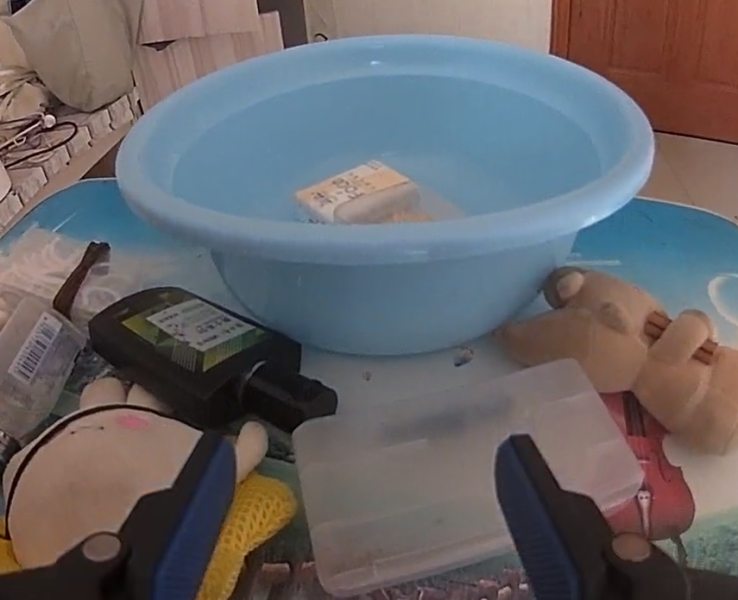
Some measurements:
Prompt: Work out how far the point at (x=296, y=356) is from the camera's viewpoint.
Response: 0.234 m

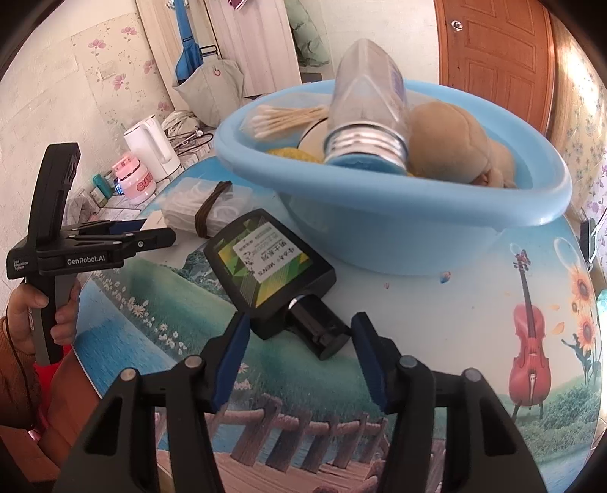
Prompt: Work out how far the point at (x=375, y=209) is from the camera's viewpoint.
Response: 0.062 m

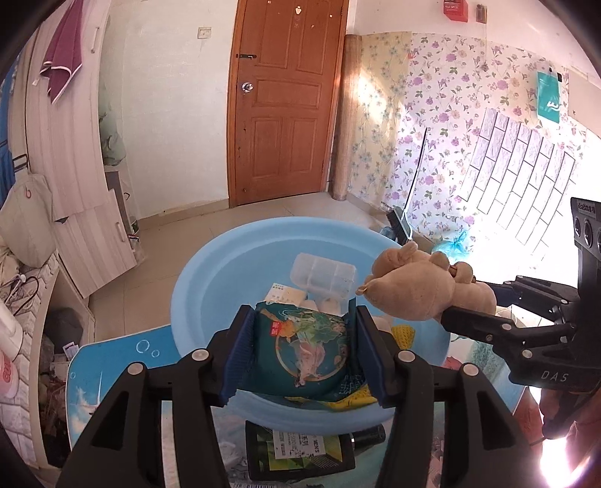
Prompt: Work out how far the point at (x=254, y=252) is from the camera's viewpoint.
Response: 0.279 m

